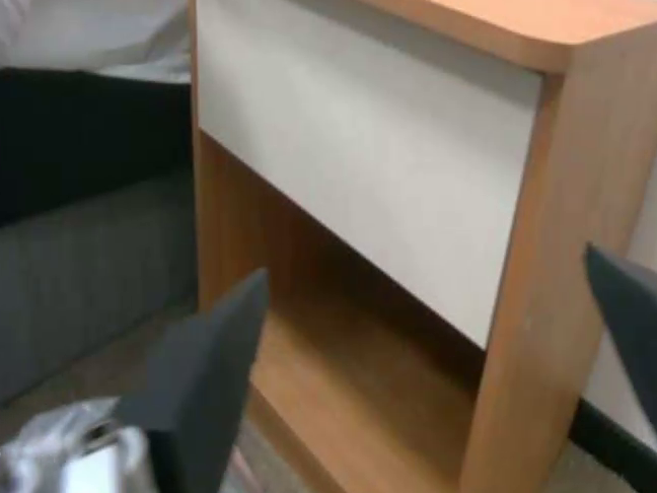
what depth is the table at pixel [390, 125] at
34.7 cm
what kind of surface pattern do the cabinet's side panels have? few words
light wood-grain finish
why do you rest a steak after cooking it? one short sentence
Resting helps the meat hold onto its juices when you cut it.
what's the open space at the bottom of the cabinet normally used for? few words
storing things
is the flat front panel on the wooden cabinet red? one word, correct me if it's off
White
